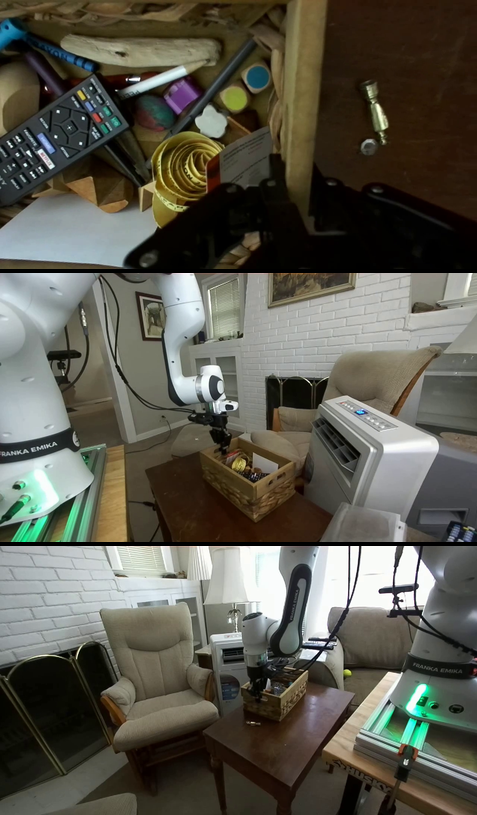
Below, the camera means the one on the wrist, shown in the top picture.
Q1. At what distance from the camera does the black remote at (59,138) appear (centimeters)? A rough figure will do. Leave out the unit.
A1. 21

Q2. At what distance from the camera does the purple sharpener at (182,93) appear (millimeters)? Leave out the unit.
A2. 211

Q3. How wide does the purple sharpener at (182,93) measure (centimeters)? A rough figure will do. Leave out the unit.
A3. 3

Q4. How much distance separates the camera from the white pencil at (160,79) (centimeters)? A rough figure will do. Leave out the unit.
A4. 21

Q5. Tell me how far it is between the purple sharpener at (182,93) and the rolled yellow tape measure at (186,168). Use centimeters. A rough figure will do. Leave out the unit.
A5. 6

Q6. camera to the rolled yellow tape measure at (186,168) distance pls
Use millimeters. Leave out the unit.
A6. 212

